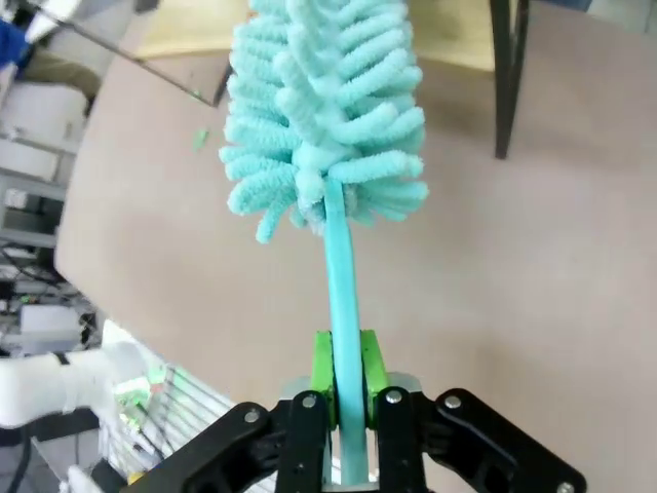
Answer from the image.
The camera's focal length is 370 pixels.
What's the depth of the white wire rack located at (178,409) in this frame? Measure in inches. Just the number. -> 26.1
